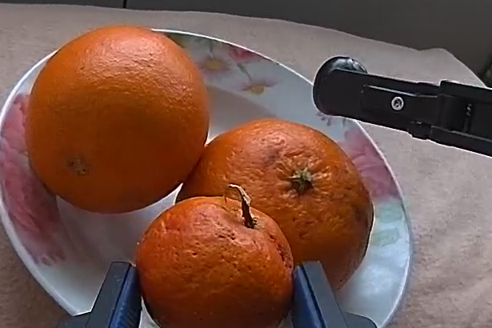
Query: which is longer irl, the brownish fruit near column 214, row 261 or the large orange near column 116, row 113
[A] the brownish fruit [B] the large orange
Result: [B] the large orange
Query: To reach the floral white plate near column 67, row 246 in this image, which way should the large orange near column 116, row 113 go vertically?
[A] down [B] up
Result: [A] down
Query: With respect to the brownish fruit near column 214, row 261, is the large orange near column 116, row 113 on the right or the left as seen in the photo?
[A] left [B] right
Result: [A] left
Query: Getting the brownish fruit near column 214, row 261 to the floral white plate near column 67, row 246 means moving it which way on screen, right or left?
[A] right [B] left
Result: [B] left
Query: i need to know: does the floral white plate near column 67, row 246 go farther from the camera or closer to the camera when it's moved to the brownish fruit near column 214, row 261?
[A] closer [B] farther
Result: [A] closer
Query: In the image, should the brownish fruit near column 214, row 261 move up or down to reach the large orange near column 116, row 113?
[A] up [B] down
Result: [A] up
